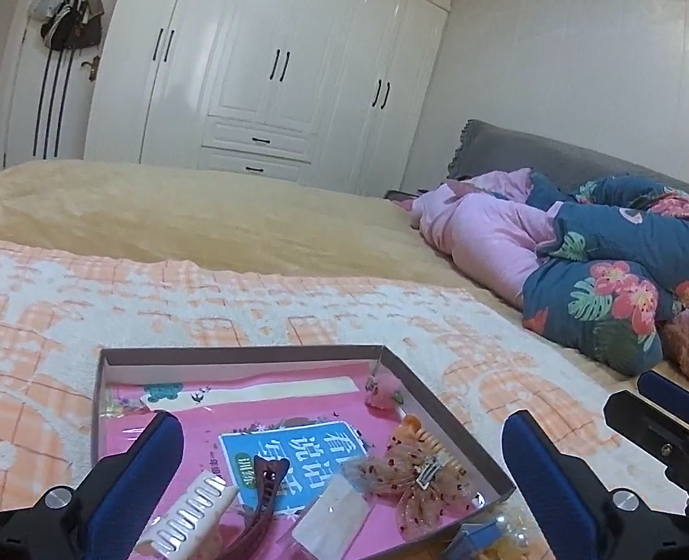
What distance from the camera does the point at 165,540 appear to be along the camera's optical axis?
0.526ft

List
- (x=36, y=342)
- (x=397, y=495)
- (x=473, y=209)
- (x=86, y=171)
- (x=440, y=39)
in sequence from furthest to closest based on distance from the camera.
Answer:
(x=440, y=39) → (x=86, y=171) → (x=473, y=209) → (x=36, y=342) → (x=397, y=495)

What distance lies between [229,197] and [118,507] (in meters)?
1.200

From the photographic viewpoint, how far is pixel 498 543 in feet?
0.771

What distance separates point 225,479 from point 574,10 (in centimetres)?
266.9

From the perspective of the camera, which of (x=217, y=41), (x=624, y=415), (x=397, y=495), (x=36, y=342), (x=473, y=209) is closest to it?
(x=624, y=415)

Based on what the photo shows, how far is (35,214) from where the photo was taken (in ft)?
2.056

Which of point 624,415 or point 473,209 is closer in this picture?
point 624,415

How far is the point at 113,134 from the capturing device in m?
2.087

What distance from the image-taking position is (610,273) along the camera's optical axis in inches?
26.51

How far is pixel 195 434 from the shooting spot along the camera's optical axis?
28.5 cm

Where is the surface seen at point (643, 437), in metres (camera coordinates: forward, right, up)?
(0.123, 0.130, -0.065)

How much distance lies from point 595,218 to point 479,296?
13.48 inches

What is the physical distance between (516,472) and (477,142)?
2.329 meters

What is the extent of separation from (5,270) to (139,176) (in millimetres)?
895

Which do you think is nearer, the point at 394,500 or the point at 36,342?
the point at 394,500

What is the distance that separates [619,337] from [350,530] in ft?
2.162

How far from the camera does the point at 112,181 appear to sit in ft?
3.437

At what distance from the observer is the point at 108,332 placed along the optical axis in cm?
36.9

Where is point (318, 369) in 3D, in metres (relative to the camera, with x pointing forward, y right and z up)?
(0.407, -0.027, -0.093)

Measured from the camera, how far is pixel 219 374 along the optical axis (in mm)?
354

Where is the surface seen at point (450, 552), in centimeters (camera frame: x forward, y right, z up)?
(22.4, 7.7, -19.1)

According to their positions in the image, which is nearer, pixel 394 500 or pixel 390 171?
pixel 394 500
